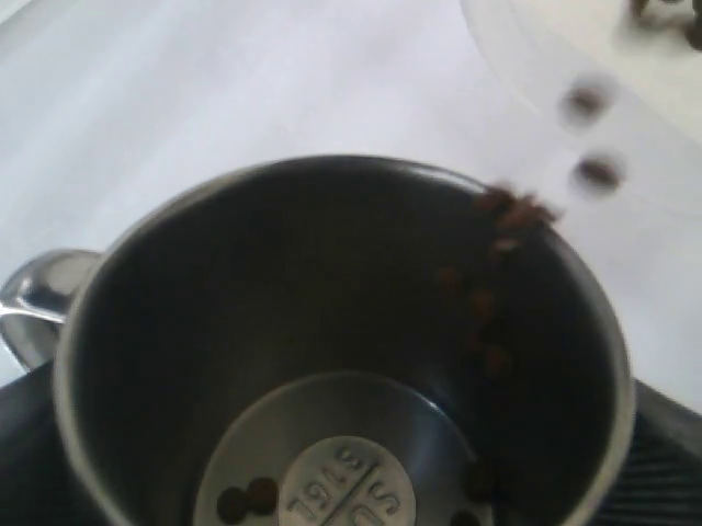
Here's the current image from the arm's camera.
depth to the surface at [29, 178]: 47.9 cm
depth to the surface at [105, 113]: 48.8 cm
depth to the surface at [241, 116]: 47.1 cm
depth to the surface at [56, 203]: 46.9 cm
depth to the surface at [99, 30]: 51.4 cm
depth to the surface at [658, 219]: 39.7 cm
